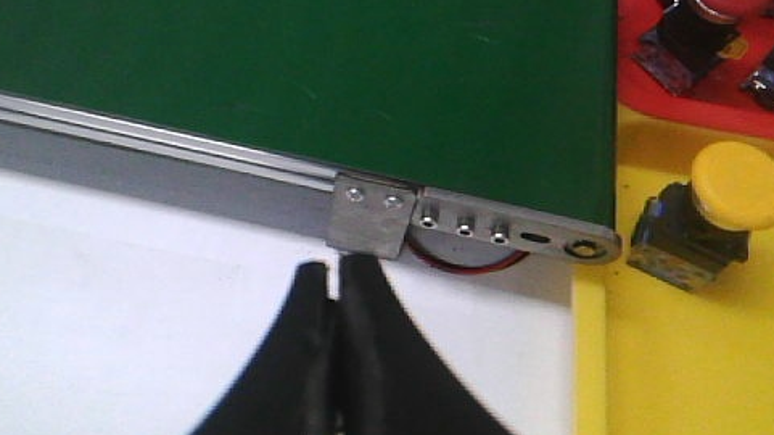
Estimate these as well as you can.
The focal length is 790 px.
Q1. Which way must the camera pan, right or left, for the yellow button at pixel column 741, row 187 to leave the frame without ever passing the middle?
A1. Left

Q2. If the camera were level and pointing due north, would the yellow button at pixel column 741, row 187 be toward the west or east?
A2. East

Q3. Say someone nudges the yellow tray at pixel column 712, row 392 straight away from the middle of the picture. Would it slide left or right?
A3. Right

